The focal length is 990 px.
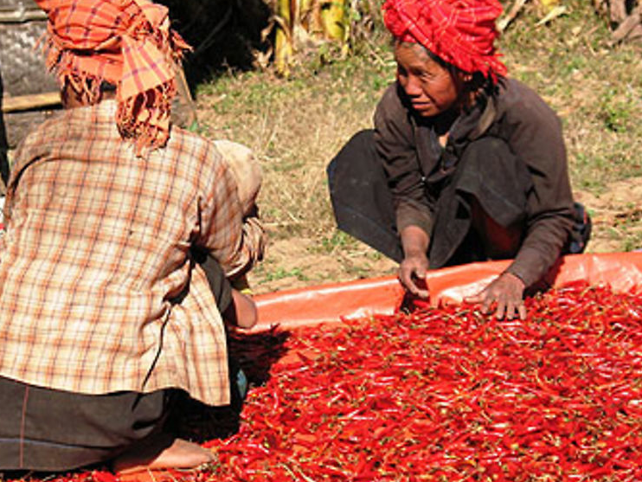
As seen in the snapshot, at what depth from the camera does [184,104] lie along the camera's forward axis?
6.61 meters

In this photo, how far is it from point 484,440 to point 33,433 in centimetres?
122

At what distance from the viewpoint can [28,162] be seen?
2.51 m

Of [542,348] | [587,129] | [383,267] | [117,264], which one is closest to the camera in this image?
[117,264]

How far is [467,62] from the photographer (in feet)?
11.0

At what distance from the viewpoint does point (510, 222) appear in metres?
3.56

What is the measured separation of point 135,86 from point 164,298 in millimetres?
562

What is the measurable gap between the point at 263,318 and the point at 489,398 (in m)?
1.09

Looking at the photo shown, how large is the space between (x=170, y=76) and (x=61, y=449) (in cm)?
100

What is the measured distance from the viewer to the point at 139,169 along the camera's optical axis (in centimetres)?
247

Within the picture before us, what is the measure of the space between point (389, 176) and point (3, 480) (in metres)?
1.89

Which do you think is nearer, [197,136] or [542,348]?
[197,136]

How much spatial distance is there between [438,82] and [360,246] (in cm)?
185

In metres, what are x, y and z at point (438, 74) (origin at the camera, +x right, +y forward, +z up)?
(0.40, 3.38, 0.57)

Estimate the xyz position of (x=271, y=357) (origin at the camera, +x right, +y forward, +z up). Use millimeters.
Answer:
(-175, 3461, -409)

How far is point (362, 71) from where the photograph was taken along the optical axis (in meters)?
7.58

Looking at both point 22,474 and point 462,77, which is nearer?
point 22,474

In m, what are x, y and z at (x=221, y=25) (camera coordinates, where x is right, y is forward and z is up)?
(-0.79, 7.85, 1.73)

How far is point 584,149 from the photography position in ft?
20.2

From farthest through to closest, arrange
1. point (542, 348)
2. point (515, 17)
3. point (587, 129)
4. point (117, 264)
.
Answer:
point (515, 17)
point (587, 129)
point (542, 348)
point (117, 264)

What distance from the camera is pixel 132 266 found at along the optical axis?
247 centimetres

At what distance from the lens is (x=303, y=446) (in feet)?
9.39
